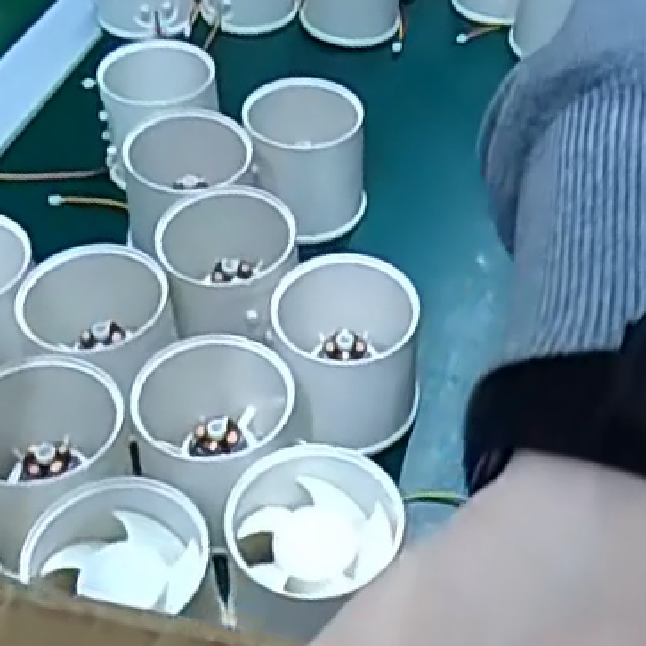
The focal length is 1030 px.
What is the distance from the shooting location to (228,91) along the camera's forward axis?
0.61m

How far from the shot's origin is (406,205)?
23.67 inches

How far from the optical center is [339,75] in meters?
0.58

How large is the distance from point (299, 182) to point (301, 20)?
0.19m

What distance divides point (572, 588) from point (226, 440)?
19.8cm

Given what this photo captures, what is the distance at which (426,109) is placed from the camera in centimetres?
57.4

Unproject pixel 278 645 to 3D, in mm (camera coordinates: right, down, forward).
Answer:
(-8, 61, 199)

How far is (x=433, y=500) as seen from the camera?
0.36 m

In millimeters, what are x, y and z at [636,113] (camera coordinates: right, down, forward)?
(68, -46, 219)

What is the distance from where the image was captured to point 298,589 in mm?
299

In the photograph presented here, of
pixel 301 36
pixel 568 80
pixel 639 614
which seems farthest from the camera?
pixel 301 36

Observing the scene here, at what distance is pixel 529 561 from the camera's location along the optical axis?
0.16 meters

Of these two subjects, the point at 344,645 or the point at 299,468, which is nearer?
the point at 344,645

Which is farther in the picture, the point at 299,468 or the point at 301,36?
the point at 301,36

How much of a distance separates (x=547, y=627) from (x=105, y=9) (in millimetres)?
491

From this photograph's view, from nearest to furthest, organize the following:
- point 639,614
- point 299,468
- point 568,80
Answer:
point 639,614
point 568,80
point 299,468

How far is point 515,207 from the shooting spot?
259 millimetres

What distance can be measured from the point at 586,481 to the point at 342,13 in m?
0.45

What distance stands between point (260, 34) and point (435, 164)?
123 millimetres

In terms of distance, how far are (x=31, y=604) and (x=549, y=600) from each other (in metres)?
0.09

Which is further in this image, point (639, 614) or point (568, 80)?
point (568, 80)

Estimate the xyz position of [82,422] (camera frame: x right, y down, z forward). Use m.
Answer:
(-0.085, 0.035, 0.373)

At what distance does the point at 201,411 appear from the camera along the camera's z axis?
374 mm
